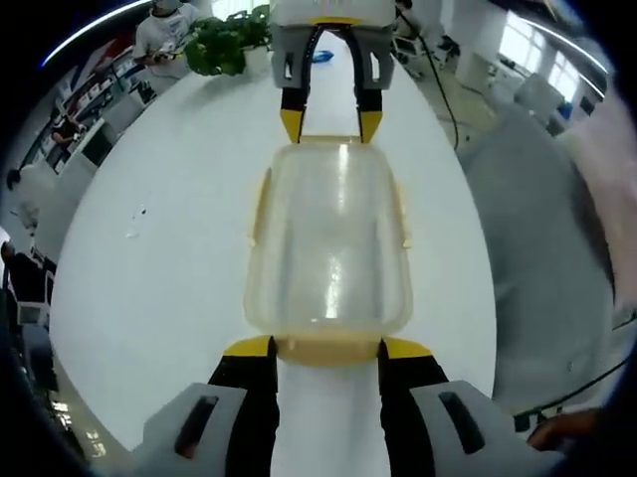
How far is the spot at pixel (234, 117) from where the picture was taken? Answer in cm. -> 40.4 cm
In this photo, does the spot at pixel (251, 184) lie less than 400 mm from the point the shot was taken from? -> Yep
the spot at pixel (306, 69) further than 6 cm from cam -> Yep
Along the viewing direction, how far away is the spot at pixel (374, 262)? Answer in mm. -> 192 mm
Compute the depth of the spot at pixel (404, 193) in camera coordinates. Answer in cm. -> 28.3 cm
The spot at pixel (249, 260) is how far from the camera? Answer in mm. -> 244 mm
